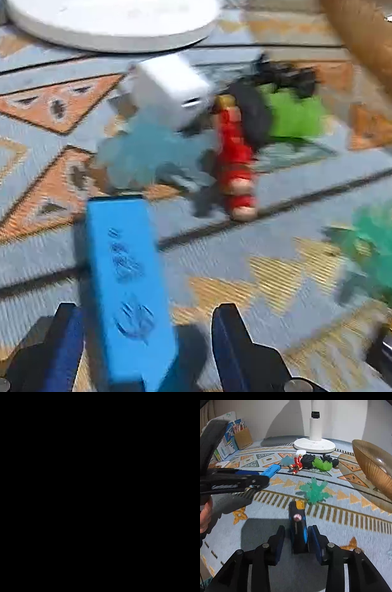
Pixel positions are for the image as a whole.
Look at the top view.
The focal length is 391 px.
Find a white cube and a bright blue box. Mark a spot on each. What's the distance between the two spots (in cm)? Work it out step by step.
White cube: pixel (170, 87), depth ≈ 16.9 cm
Bright blue box: pixel (125, 297), depth ≈ 12.5 cm
Gap in the image plane ≈ 8.6 cm
Depth gap = 16.9 - 12.5 = 4.4 cm
Straight-line distance = √(gap in the image plane² + depth gap²) = √(8.6² + 4.4²) = 9.7 cm
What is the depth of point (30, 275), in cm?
13.7
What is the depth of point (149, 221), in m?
0.14
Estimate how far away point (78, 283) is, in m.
0.14
